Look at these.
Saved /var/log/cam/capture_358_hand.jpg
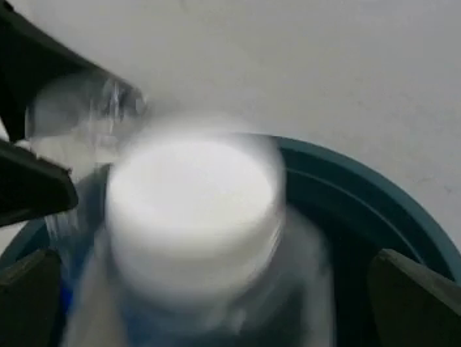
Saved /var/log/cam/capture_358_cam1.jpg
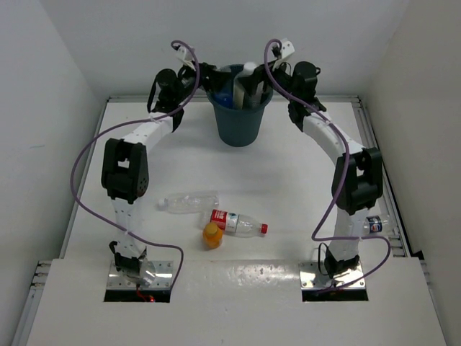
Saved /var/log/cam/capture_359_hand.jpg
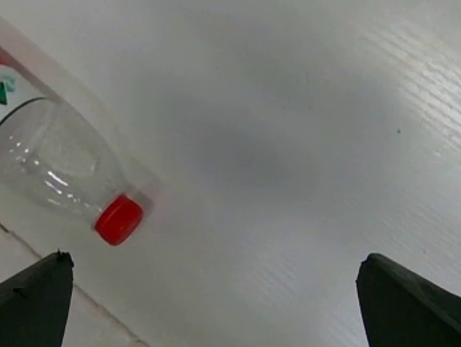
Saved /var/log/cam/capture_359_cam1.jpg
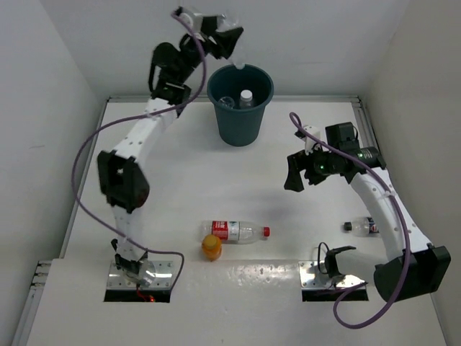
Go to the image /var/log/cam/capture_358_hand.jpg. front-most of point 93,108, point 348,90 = point 93,108
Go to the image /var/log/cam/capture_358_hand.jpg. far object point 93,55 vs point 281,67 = point 93,55
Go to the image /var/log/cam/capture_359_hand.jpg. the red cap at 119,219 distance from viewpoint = 33 cm
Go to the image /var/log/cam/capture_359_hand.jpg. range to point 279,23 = 32 cm
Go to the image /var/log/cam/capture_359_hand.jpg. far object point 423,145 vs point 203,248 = point 203,248
